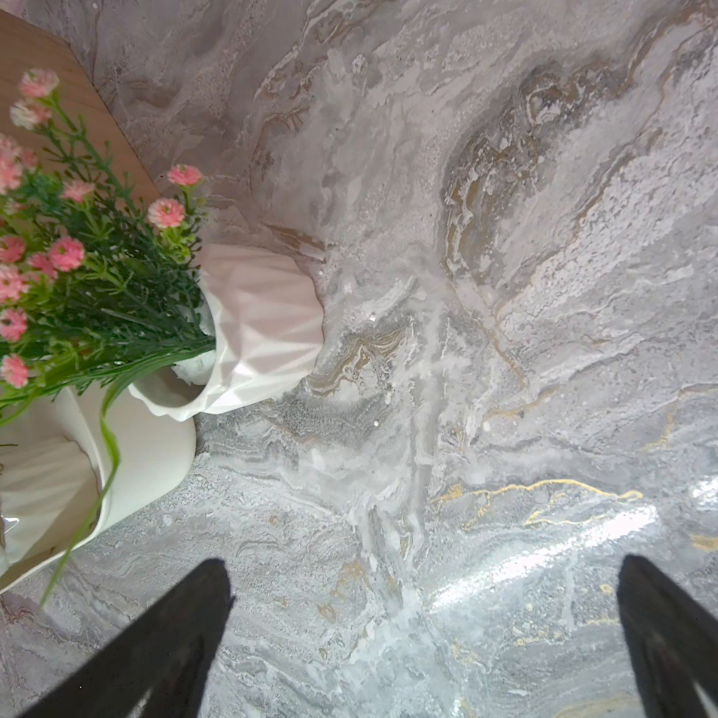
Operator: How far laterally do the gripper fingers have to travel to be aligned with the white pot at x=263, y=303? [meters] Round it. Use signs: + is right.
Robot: -0.08
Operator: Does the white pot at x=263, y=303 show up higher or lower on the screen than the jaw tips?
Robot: higher
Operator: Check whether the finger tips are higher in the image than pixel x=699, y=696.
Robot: yes
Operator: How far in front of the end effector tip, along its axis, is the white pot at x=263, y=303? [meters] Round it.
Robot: 0.14
